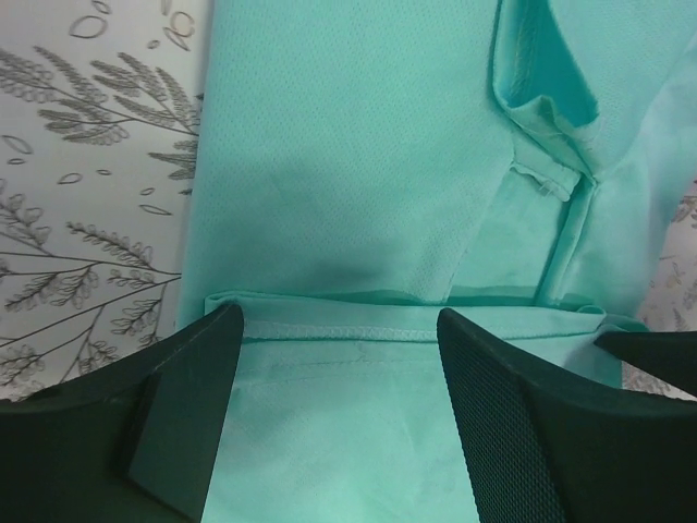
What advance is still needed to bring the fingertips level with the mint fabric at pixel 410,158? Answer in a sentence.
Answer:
The mint fabric at pixel 410,158 lies ahead of the gripper tips, along the gripper axis, by 4.8 cm.
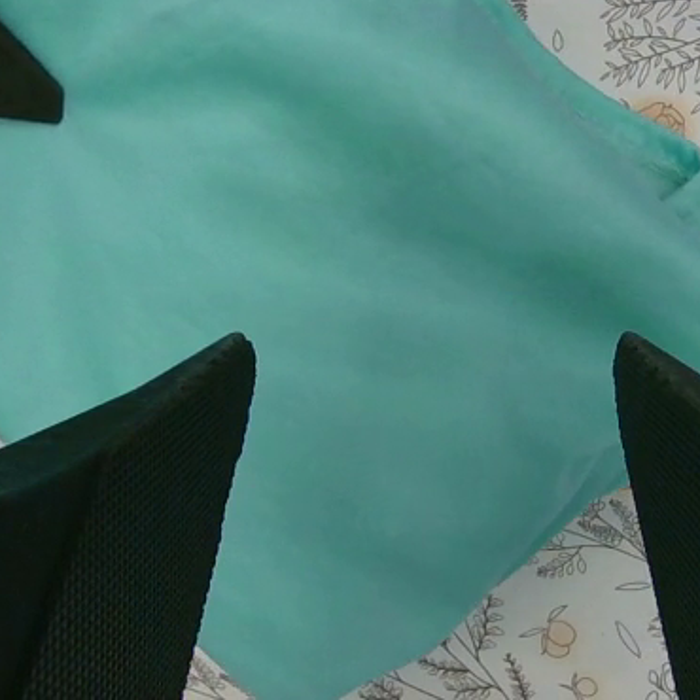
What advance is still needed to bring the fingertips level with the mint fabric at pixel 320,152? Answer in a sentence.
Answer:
The mint fabric at pixel 320,152 lies ahead of the gripper tips, along the gripper axis, by 8.2 cm.
